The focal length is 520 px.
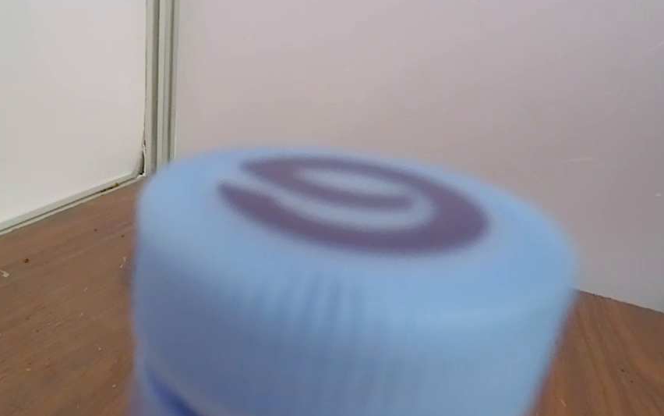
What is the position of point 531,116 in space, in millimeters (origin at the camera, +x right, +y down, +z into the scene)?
(186, -76, 576)

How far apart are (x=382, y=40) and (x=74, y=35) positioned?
12.63 inches

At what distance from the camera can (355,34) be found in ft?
1.971

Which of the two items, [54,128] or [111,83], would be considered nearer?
[54,128]

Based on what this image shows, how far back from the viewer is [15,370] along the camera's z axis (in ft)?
0.963

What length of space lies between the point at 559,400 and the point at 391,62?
35.2cm

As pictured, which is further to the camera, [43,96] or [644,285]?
[644,285]

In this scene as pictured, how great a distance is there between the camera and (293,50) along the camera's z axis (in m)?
0.622

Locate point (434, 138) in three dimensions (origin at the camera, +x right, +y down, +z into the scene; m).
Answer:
(0.102, -0.063, 0.605)

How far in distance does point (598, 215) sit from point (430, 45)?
22.7cm

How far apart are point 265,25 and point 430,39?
18.0 centimetres

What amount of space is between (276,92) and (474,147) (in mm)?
225

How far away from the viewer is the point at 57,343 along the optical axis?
32.7 centimetres

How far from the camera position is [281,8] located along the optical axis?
2.014 ft

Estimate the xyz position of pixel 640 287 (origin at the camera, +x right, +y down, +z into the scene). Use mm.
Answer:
(299, 80, 587)

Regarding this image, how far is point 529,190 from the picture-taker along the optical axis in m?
0.592

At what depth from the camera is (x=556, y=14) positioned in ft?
1.810

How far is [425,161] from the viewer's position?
2.012ft

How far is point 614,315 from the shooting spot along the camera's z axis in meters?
0.528

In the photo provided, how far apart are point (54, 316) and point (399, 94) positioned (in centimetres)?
41.0
